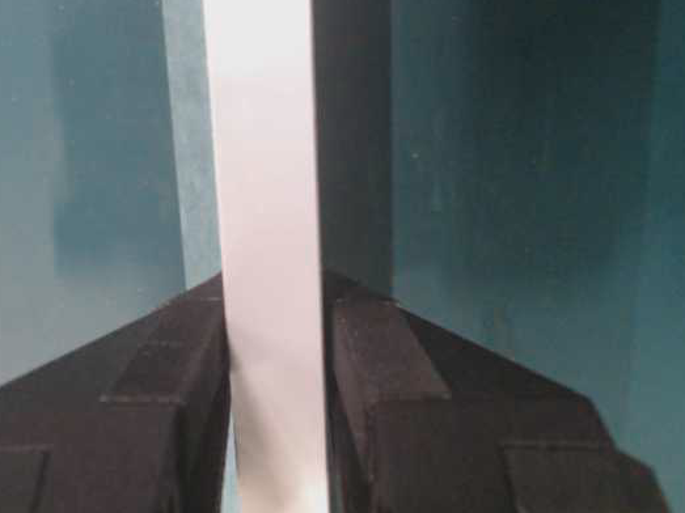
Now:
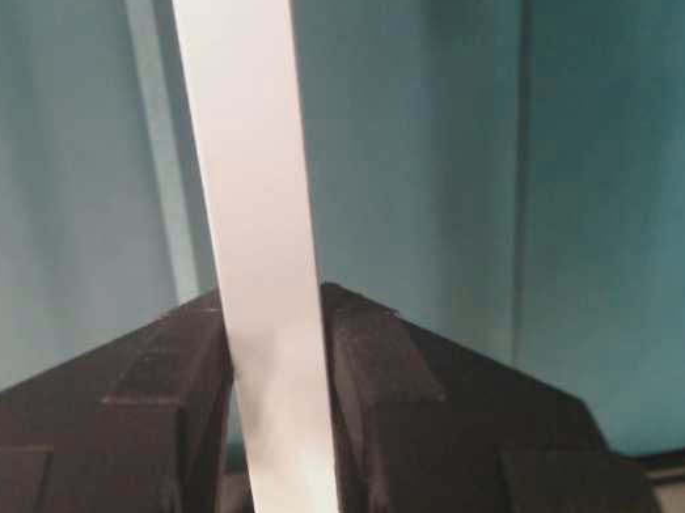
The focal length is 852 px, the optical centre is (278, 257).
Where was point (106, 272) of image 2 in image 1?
out of view
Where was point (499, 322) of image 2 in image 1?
out of view
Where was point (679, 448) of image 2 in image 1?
out of view
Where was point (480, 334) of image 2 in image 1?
out of view
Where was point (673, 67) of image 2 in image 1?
out of view
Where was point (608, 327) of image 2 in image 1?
out of view
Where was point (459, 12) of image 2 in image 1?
out of view
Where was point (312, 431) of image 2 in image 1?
moved
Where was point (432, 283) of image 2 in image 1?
out of view
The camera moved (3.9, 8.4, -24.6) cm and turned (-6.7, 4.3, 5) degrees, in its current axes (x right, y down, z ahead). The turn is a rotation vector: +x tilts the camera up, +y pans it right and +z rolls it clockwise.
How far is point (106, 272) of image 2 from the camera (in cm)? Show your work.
Same point in image 1: out of view, so can't triangulate
Depth by eye: about 44.6 cm
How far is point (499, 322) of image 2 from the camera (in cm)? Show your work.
Same point in image 1: out of view, so can't triangulate
Depth by eye: about 47.6 cm
